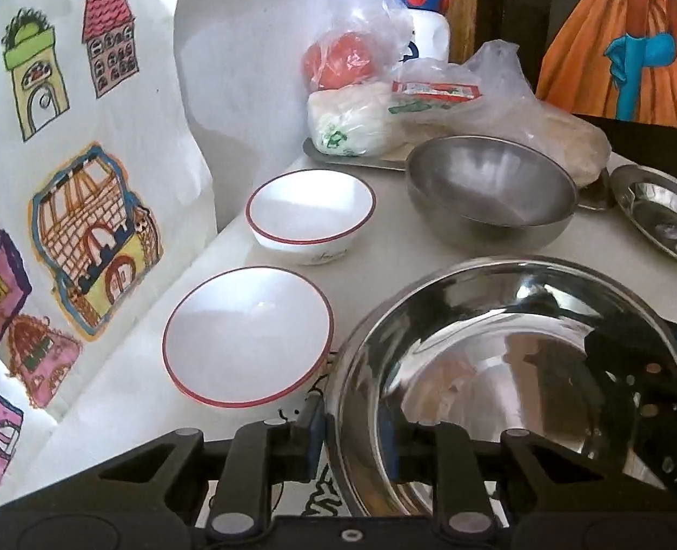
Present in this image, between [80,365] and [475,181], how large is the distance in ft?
0.99

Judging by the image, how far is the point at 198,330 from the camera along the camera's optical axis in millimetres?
211

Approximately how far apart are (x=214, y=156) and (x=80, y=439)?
0.721ft

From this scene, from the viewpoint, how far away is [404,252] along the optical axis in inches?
11.16

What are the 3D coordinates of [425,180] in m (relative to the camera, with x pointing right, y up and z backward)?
(0.061, 0.068, -0.277)

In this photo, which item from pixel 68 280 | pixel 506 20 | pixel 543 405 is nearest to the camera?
pixel 543 405

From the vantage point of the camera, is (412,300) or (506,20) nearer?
(412,300)

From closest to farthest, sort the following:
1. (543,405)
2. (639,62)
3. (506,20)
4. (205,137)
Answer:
(543,405)
(205,137)
(506,20)
(639,62)

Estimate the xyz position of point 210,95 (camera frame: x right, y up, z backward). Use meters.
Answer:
(-0.094, 0.134, -0.269)

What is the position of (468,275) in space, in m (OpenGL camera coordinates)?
(0.061, 0.000, -0.186)

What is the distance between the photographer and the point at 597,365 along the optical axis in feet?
0.52

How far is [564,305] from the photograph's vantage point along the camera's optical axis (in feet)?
0.59

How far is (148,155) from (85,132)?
0.05 m

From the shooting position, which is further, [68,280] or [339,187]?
[339,187]

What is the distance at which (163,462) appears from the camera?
3.11 inches

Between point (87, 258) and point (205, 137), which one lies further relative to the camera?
point (205, 137)

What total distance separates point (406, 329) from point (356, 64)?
0.915ft

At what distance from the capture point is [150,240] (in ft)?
0.80

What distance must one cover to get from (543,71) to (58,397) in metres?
0.86

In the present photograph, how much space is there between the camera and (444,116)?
0.32 m

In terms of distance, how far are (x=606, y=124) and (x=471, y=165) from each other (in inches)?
28.44

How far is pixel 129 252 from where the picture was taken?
0.23 meters

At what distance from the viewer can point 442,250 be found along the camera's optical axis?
28.3 cm
